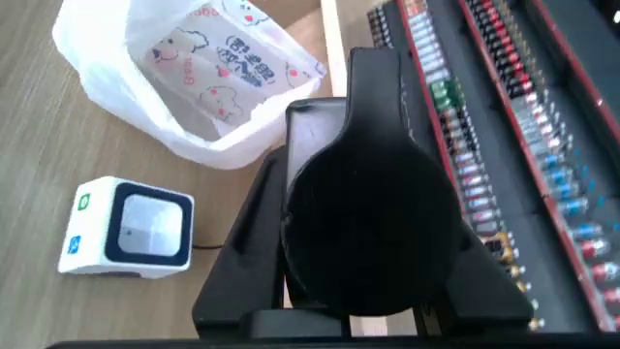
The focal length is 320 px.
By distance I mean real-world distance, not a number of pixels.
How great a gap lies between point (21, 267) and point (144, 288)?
0.126 m

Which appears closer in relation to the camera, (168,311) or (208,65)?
(168,311)

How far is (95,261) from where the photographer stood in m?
0.291

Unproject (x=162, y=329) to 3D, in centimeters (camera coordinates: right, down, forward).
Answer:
(-18.1, 19.1, 38.6)

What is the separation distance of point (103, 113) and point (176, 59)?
0.145 m

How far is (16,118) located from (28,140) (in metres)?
0.022

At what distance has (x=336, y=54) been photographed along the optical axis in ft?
1.485

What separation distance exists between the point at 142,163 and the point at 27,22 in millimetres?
188

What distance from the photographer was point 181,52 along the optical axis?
1.559 feet

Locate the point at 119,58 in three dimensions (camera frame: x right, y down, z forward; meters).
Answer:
(-0.189, -0.114, 0.313)

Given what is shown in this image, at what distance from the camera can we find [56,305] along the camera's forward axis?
0.299 meters

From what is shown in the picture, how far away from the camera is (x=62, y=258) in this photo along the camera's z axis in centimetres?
30.4

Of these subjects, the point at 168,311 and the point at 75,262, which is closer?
the point at 75,262

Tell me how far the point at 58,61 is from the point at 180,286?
30.9 centimetres

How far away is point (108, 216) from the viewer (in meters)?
0.306

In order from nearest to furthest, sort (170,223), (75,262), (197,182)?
(75,262)
(170,223)
(197,182)

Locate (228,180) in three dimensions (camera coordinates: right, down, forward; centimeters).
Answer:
(-14.6, 1.3, 56.8)

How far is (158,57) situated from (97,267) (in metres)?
0.303

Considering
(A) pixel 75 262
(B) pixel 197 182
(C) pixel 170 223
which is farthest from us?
(B) pixel 197 182

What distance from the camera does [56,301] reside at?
11.82 inches

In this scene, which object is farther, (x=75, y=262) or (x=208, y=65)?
(x=208, y=65)

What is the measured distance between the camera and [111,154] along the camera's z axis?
386 millimetres

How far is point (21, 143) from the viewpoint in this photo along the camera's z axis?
0.307 m
